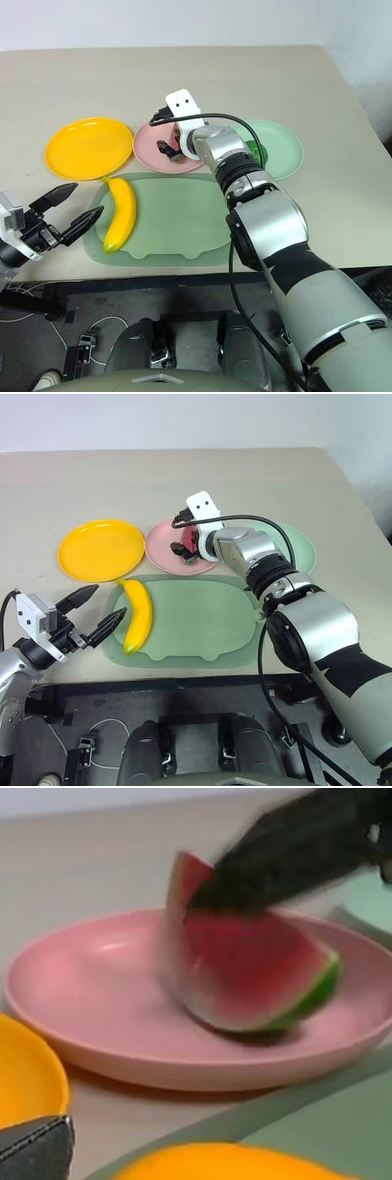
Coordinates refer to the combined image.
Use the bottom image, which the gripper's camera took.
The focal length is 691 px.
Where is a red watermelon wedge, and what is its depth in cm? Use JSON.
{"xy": [242, 970], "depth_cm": 30.7}
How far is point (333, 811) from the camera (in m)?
0.248
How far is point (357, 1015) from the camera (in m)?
0.332
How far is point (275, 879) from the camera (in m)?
0.266
